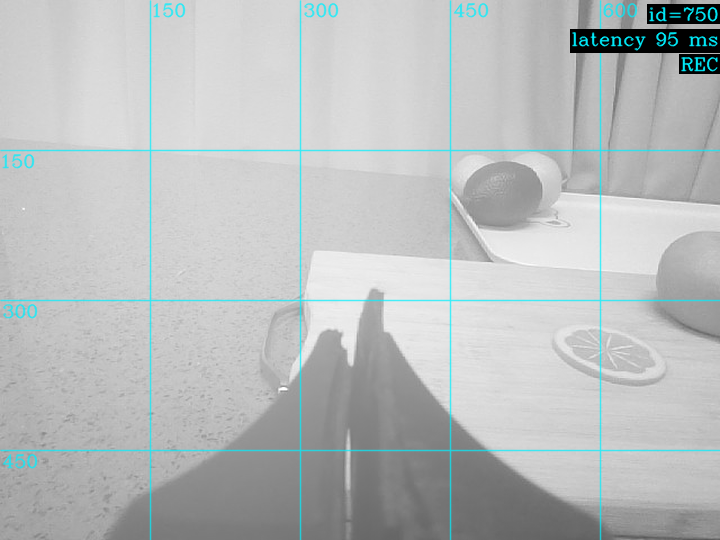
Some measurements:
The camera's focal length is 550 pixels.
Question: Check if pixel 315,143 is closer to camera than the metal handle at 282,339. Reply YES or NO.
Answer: NO

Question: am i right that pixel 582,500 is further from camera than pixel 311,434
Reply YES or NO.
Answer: YES

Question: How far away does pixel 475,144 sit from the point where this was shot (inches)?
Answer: 30.6 inches

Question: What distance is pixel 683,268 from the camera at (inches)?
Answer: 13.6 inches

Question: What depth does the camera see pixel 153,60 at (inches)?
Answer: 28.2 inches

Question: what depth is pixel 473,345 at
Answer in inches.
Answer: 12.1 inches

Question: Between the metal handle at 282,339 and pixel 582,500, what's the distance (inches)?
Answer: 7.0 inches

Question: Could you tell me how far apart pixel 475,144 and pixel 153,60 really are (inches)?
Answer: 17.4 inches

